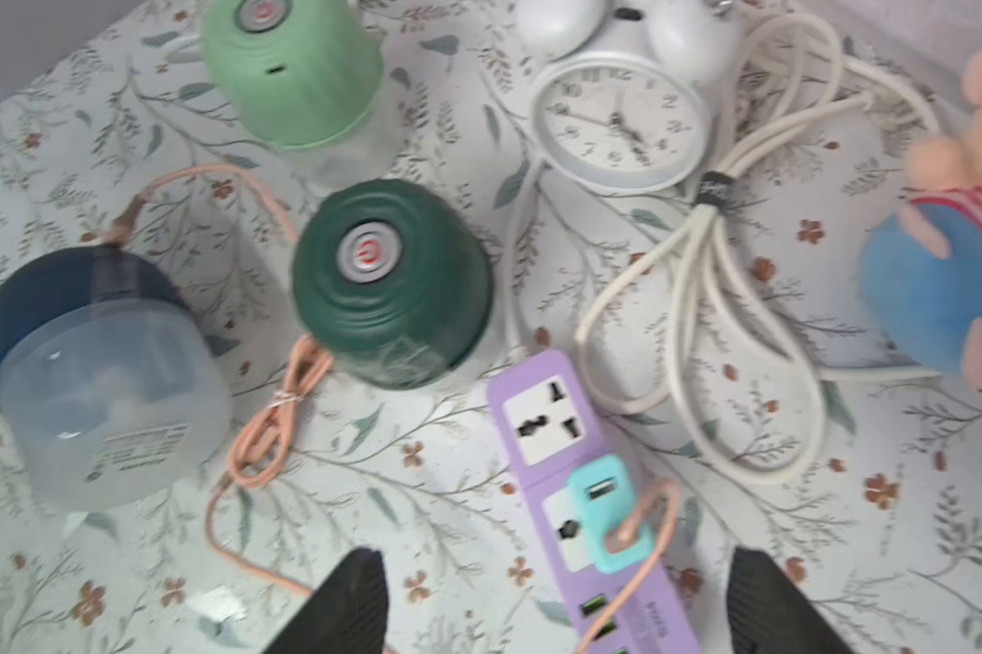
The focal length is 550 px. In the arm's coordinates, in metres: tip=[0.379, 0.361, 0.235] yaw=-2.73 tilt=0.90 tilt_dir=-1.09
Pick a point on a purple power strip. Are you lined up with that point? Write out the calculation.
Purple power strip: at (539, 401)
Where the gripper would land if lowered straight down: (589, 562)
Offset right in the picture ≈ -0.025 m
Offset up in the picture ≈ 0.071 m
Picture right, in the arm's axes = (cos(yaw), sin(yaw)) = (cos(-2.73), sin(-2.73)) = (-0.916, -0.400)
Picture up, in the arm's axes = (-sin(yaw), cos(yaw)) = (0.400, -0.916)
Move = offset right × picture right + offset up × picture up = -0.025 × (-0.916, -0.400) + 0.071 × (0.400, -0.916) = (0.051, -0.055) m
Goal = tip + move = (0.379, 0.361) + (0.051, -0.055) = (0.430, 0.306) m
Distance to move = √(0.051² + (-0.055)²) = 0.075 m
Lined up (within 0.02 m)? 0.075 ≥ 0.02, so no
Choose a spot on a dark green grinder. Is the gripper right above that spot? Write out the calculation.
Dark green grinder: at (390, 271)
Where the gripper would land if lowered straight down: (589, 562)
Offset right in the picture ≈ -0.079 m
Offset up in the picture ≈ 0.103 m
Picture right, in the arm's axes = (cos(yaw), sin(yaw)) = (cos(-2.73), sin(-2.73)) = (-0.916, -0.400)
Picture up, in the arm's axes = (-sin(yaw), cos(yaw)) = (0.400, -0.916)
Move = offset right × picture right + offset up × picture up = -0.079 × (-0.916, -0.400) + 0.103 × (0.400, -0.916) = (0.114, -0.063) m
Goal = tip + move = (0.379, 0.361) + (0.114, -0.063) = (0.493, 0.298) m
Distance to move = √(0.114² + (-0.063)²) = 0.130 m
Lined up (within 0.02 m)? 0.130 ≥ 0.02, so no
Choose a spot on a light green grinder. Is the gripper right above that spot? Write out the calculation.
Light green grinder: at (292, 51)
Where the gripper would land if lowered straight down: (589, 562)
Offset right in the picture ≈ -0.148 m
Offset up in the picture ≈ 0.219 m
Picture right, in the arm's axes = (cos(yaw), sin(yaw)) = (cos(-2.73), sin(-2.73)) = (-0.916, -0.400)
Picture up, in the arm's axes = (-sin(yaw), cos(yaw)) = (0.400, -0.916)
Move = offset right × picture right + offset up × picture up = -0.148 × (-0.916, -0.400) + 0.219 × (0.400, -0.916) = (0.223, -0.141) m
Goal = tip + move = (0.379, 0.361) + (0.223, -0.141) = (0.602, 0.220) m
Distance to move = √(0.223² + (-0.141)²) = 0.264 m
Lined up (within 0.02 m)? 0.264 ≥ 0.02, so no
